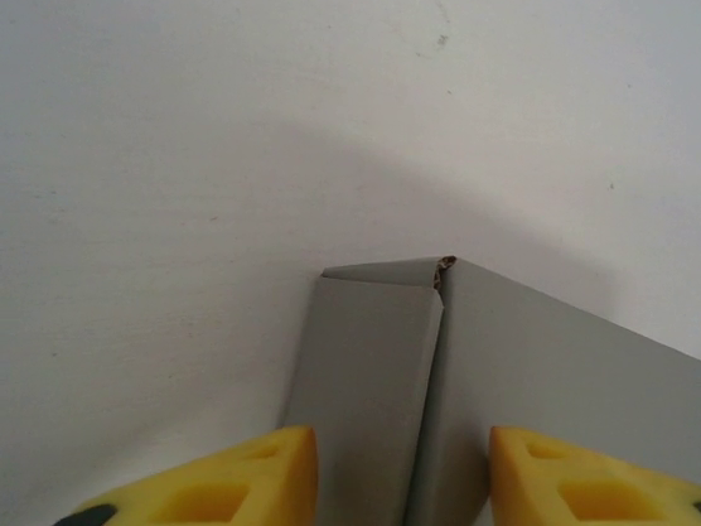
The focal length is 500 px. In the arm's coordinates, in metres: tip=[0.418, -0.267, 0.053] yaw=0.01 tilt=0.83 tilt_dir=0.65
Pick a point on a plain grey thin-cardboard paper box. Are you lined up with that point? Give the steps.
Plain grey thin-cardboard paper box: at (401, 401)
Going straight down, the gripper lands at: (409, 449)
Gap right in the image ≈ -0.008 m
Gap up in the image ≈ 0.012 m
Image right, in the arm's axes = (cos(yaw), sin(yaw)) = (cos(0.01), sin(0.01)) = (1.000, 0.010)
Image up, in the arm's axes = (-sin(yaw), cos(yaw)) = (-0.010, 1.000)
Move = gap right × image right + gap up × image up = -0.008 × (1.000, 0.010) + 0.012 × (-0.010, 1.000) = (-0.008, 0.012) m
Goal = tip + move = (0.418, -0.267) + (-0.008, 0.012) = (0.410, -0.255) m
Length of the move = √((-0.008)² + 0.012²) = 0.014 m
Lined up (within 0.02 m)? 0.014 < 0.02, so yes
